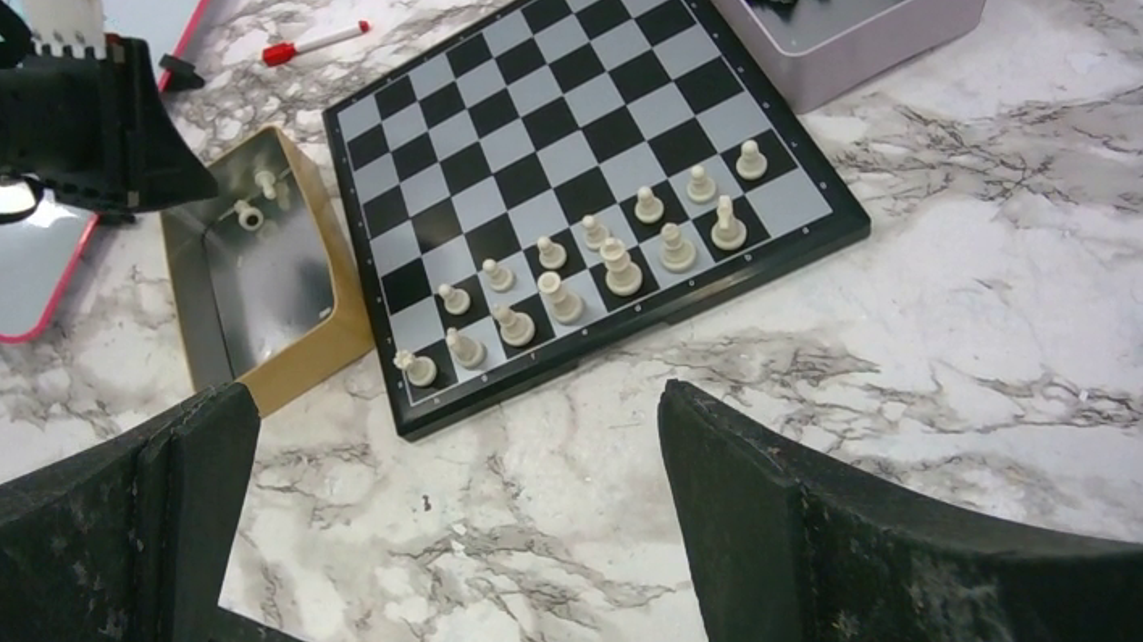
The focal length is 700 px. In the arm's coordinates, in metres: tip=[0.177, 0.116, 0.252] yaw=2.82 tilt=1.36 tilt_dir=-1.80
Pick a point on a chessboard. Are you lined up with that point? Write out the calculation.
Chessboard: pixel (552, 120)
Where the gripper would land, going straight down: (664, 549)
Gap right in the picture: about -0.034 m
Gap up in the picture: about 0.268 m
Picture right, in the arm's axes = (cos(yaw), sin(yaw)) = (cos(2.82), sin(2.82)) = (-0.949, 0.316)
Picture up, in the arm's axes = (-sin(yaw), cos(yaw)) = (-0.316, -0.949)
Move = gap right * picture right + gap up * picture up = -0.034 * (-0.949, 0.316) + 0.268 * (-0.316, -0.949) = (-0.052, -0.265) m
Goal = tip + move = (0.177, 0.116) + (-0.052, -0.265) = (0.125, -0.149) m
Distance to move = sqrt((-0.052)^2 + (-0.265)^2) = 0.270 m
Lined up (within 0.02 m)? 0.270 >= 0.02, so no
